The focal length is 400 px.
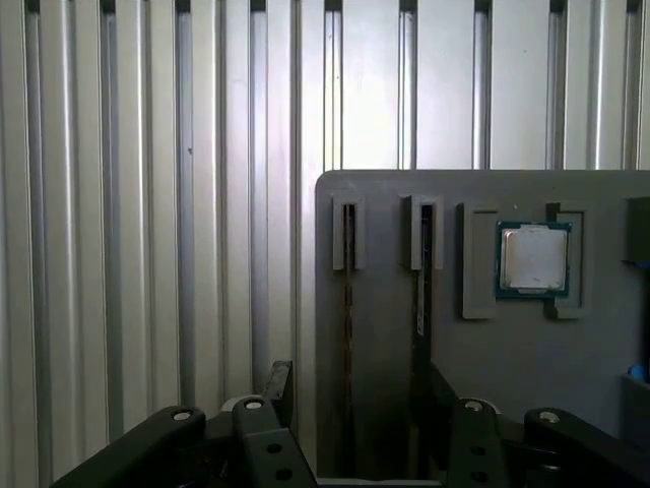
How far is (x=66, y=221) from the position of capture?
8.33 inches

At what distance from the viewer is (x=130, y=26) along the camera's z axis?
0.683 feet

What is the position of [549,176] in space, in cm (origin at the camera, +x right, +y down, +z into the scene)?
(11.4, -3.6, 20.3)

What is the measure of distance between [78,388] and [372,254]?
17.4cm

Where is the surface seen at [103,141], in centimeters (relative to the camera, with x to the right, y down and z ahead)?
(-11.8, -5.6, 21.0)

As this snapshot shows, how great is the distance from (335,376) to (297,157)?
0.381 feet

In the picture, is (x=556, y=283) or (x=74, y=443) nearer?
(x=556, y=283)

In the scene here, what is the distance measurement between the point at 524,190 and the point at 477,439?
15.2cm

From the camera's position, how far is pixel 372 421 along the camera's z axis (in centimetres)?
20.9

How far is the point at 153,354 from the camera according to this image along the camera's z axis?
214 mm

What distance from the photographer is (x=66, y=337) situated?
214 mm

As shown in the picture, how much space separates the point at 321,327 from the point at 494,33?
17.8 centimetres

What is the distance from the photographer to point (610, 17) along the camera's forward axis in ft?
0.678

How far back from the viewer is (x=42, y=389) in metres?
0.216

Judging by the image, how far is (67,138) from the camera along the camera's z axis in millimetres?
210

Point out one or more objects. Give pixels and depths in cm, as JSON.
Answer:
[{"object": "ram", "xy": [347, 306], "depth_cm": 20.4}]
